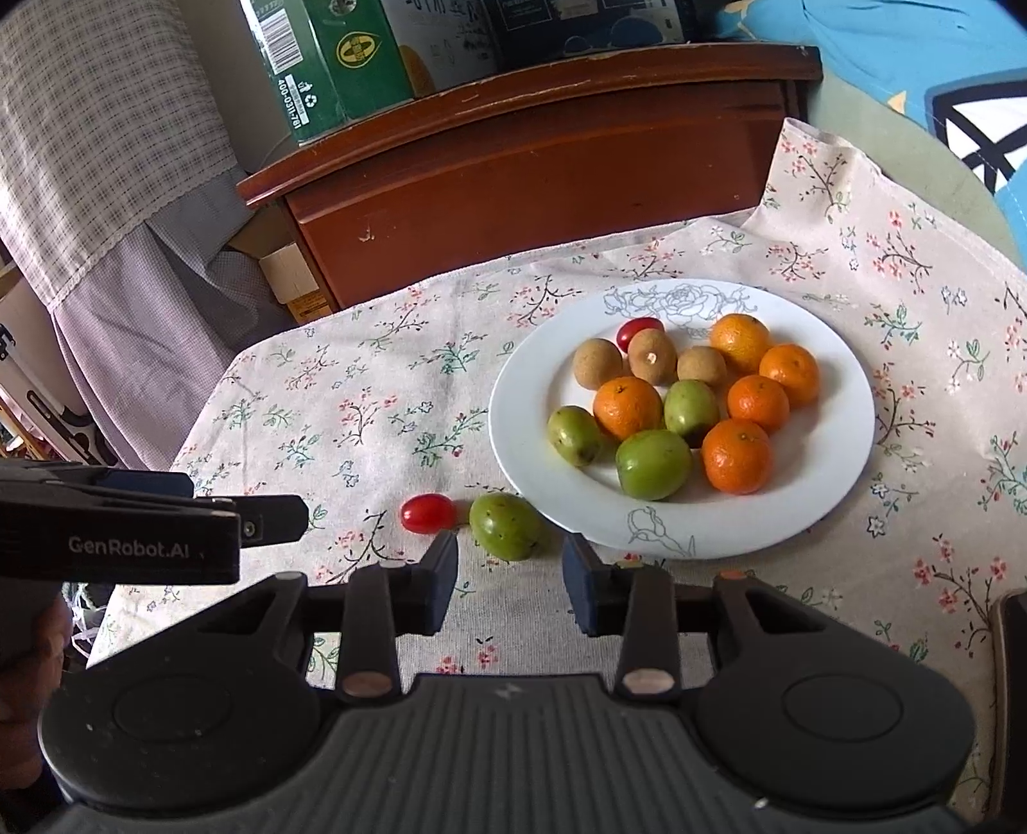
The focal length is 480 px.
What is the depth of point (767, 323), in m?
0.250
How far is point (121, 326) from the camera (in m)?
0.465
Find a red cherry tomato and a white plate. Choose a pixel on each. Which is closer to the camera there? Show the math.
Red cherry tomato: at (429, 513), depth ≈ 21.9 cm
White plate: at (834, 462), depth ≈ 17.4 cm
Compare the depths: 17.4 < 21.9
Closer to the camera: white plate
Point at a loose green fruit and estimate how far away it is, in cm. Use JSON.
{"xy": [506, 527], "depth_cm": 19.3}
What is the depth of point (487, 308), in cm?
35.4
